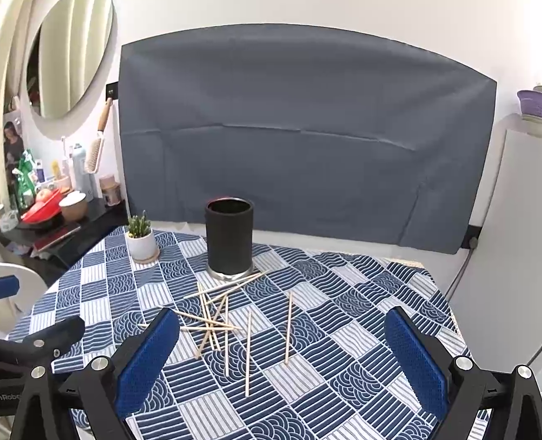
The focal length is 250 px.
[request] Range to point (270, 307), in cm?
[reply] Point (270, 307) is at a depth of 49.4 cm.
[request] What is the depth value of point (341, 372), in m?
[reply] The depth of point (341, 372) is 0.353 m.
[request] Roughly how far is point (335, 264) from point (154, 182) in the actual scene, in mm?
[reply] The distance from point (335, 264) to point (154, 182) is 608 mm.
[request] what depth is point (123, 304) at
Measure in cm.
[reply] The distance from the camera to point (123, 304) is 45.5 cm.
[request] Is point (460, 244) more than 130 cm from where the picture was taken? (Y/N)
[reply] N
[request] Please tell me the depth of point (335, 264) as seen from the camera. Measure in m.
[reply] Along the camera's viewing axis, point (335, 264) is 0.644 m out.
